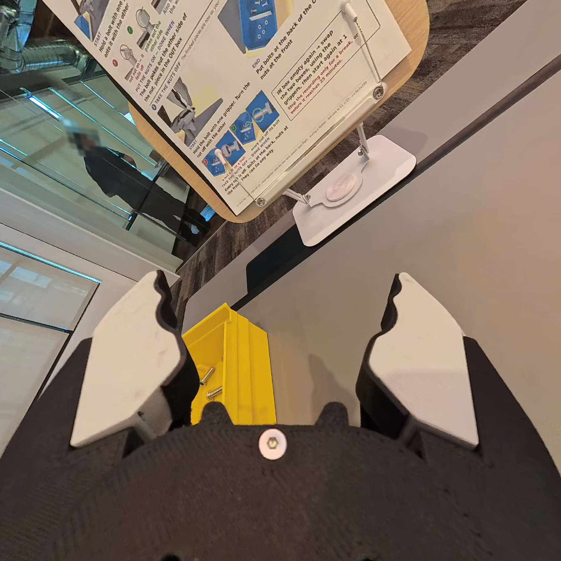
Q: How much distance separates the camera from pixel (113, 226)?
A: The z-distance from the camera to pixel (113, 226) is 304.7 centimetres.
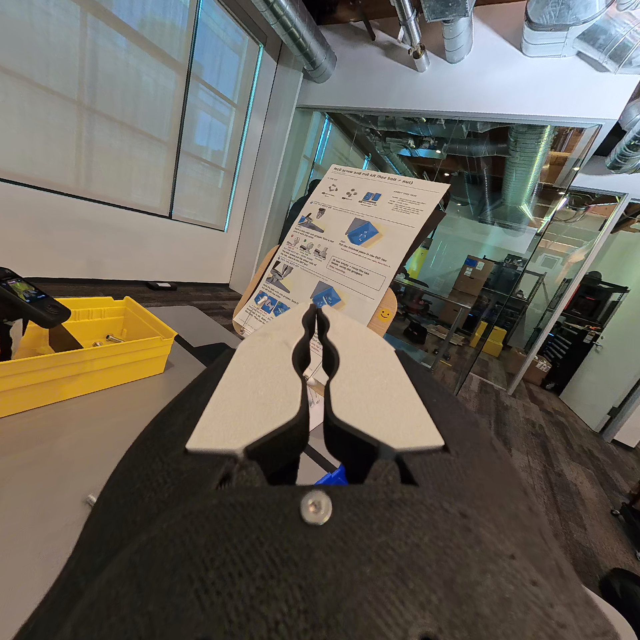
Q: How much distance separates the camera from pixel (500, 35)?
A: The z-distance from the camera to pixel (500, 35) is 210.3 centimetres.
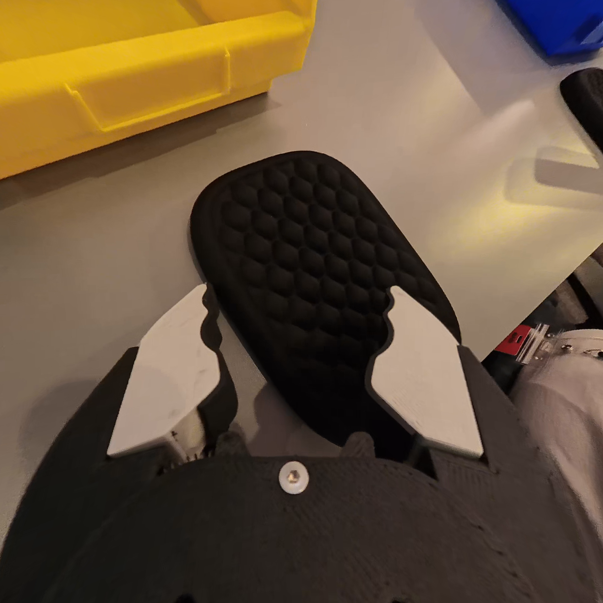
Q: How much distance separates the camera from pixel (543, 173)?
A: The z-distance from the camera to pixel (543, 173) is 27.4 centimetres.
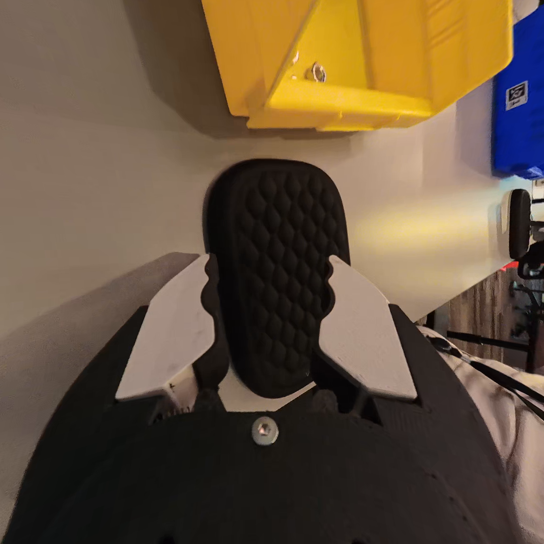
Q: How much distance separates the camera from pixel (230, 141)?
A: The z-distance from the camera to pixel (230, 141) is 16.1 centimetres.
